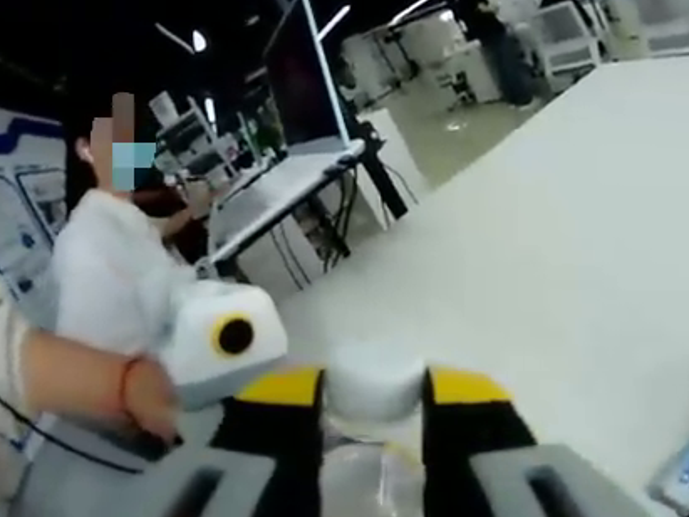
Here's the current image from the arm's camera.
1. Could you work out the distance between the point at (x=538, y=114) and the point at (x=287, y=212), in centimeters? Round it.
Around 56 cm.
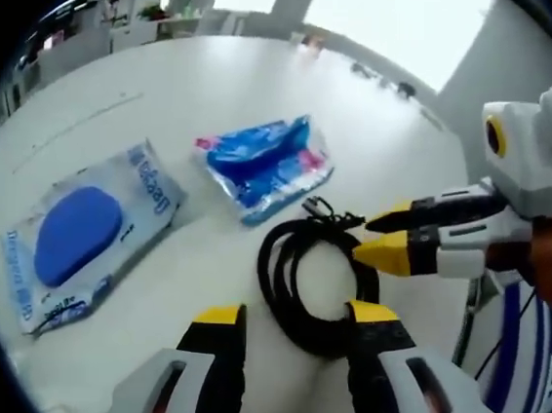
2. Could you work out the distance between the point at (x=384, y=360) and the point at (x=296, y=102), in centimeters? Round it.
Around 39 cm.
